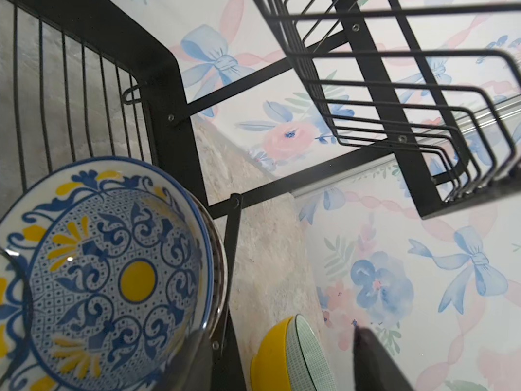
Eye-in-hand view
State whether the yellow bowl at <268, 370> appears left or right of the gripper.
Pretty sure it's left.
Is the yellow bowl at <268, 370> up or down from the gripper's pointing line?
Go down.
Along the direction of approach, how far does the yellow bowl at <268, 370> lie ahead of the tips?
0.155 meters ahead.
